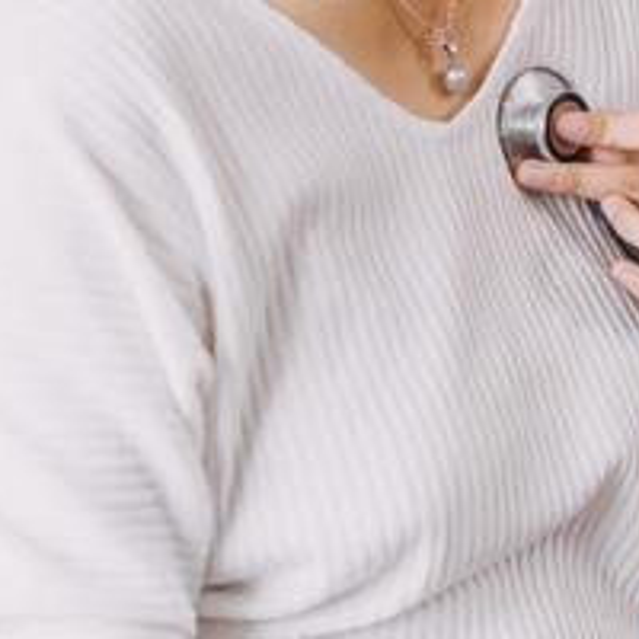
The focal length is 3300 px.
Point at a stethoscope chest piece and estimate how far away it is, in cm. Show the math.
Location: (538, 116)
Edges: (512, 170), (544, 68)
Size in pixels = sqrt((544 - 512)^2 + (170 - 68)^2) = 107 px
Real size: about 4.6 cm
Distance = focal length * real size / size in pixels = 3300 * 4.6 / 107 = 141.9 cm
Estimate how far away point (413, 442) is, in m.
1.368
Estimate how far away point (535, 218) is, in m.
1.438
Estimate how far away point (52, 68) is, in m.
1.267
